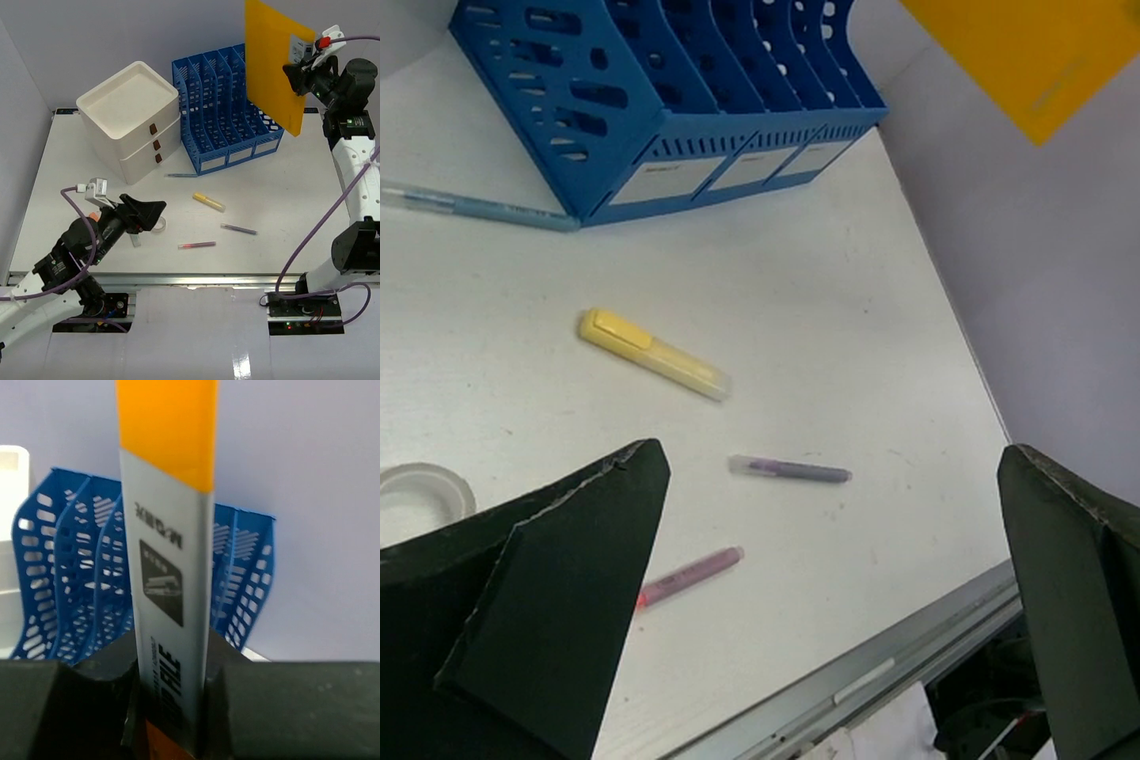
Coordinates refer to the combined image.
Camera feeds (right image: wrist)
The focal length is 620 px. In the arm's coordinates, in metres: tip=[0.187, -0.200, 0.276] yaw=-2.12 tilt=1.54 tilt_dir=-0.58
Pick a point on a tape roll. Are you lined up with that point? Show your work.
Tape roll: at (406, 499)
Spot straight below the gripper: (449, 648)
Offset right in the image ≈ -0.045 m
Offset up in the image ≈ 0.062 m
Image right, in the arm's axes = (cos(yaw), sin(yaw)) = (cos(-2.12), sin(-2.12)) = (-0.522, -0.853)
Image up, in the arm's axes = (-sin(yaw), cos(yaw)) = (0.853, -0.522)
Move = offset right × image right + offset up × image up = -0.045 × (-0.522, -0.853) + 0.062 × (0.853, -0.522) = (0.076, 0.006) m
Target = tip + move = (0.187, -0.200) + (0.076, 0.006) = (0.263, -0.194) m
Length of the move = √(0.076² + 0.006²) = 0.076 m
Lined up (within 0.02 m)? 0.076 ≥ 0.02, so no
